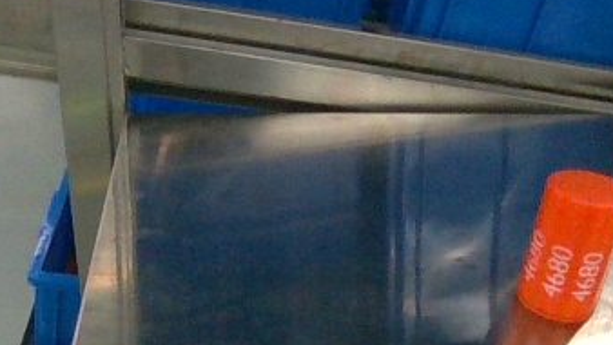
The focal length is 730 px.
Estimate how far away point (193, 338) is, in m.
0.434
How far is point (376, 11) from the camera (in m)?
0.872
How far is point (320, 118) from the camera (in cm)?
72.2
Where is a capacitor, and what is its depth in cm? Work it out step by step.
Pixel: (577, 246)
Edges: (547, 321), (597, 171)
Size in pixels = √((597 - 547)² + (321 - 171)²) = 158 px
Physical size ≈ 9.5 cm
Depth = focal length × physical size / size in pixels = 730 × 9.5 / 158 = 43.9 cm
